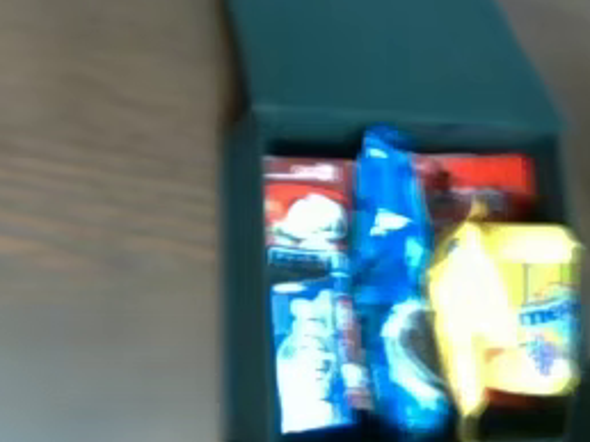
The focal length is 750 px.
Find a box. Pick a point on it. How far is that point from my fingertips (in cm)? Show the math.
Where the fingertips would meet: at (213, 394), depth ≈ 9.5 cm
Box: at (369, 28), depth ≈ 47.0 cm
Ahead = object depth − fingertip depth = 47.0 − 9.5 = 37.5 cm
Right of the fingertips ≈ 9.4 cm
Down from the fingertips ≈ -9.9 cm
Total distance = √(ahead² + right² + down²) = √(37.5² + 9.4² + (-9.9)²) = 39.9 cm
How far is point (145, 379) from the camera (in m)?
0.428
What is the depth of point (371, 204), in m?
0.423
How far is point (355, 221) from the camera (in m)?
0.430
